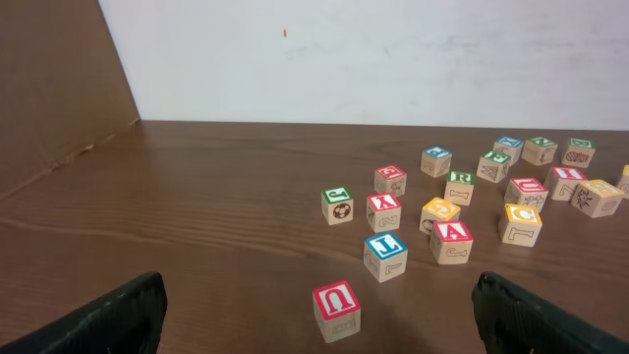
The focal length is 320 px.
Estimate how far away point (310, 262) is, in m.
0.323
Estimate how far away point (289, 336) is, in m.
0.256
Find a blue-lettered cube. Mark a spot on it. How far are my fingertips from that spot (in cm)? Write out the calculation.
Where the fingertips would meet: at (313, 290), depth ~ 9.5 cm
Blue-lettered cube: at (435, 156), depth ~ 43.0 cm
Ahead = object depth - fingertip depth = 43.0 - 9.5 = 33.5 cm
Right of the fingertips ~ 16.1 cm
Down from the fingertips ~ -6.1 cm
Straight-line distance = sqrt(ahead**2 + right**2 + down**2) = sqrt(33.5**2 + 16.1**2 + (-6.1)**2) = 37.7 cm
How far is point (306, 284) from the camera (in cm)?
29.9
